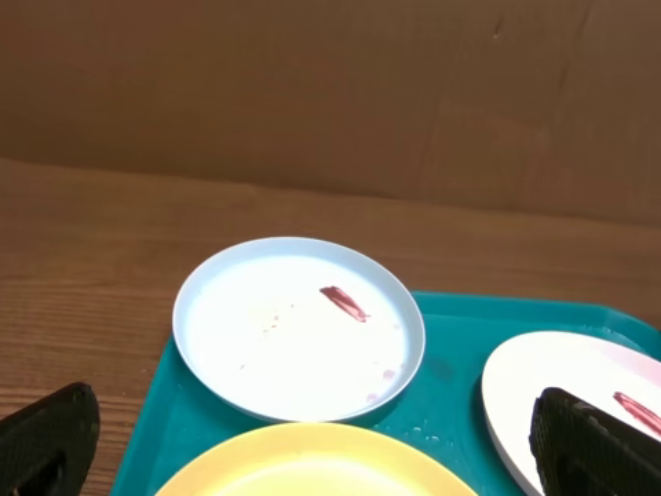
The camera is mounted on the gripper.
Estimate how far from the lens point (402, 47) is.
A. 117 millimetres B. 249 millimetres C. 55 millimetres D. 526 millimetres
D
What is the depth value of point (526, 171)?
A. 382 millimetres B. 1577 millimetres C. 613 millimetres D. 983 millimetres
C
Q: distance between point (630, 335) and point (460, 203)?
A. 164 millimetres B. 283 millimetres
B
